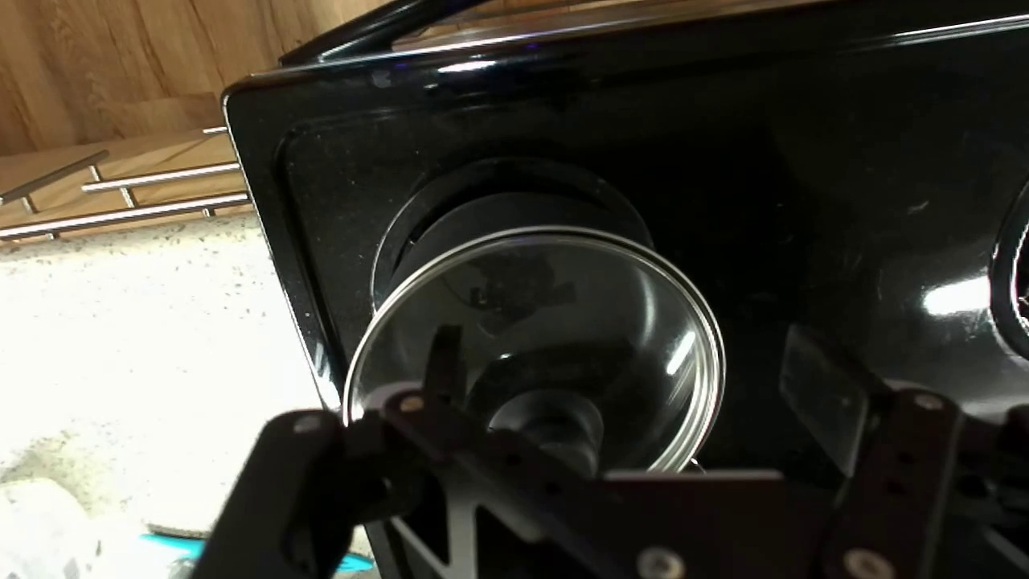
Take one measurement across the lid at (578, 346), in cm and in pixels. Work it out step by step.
Physical size: about 17.8 cm
Opposite edges: (379, 309), (722, 374)
Apparent size = sqrt((722 - 379)^2 + (374 - 309)^2) = 349 px
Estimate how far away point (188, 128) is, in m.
1.170
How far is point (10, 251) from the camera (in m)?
0.409
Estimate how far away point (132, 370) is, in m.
0.445
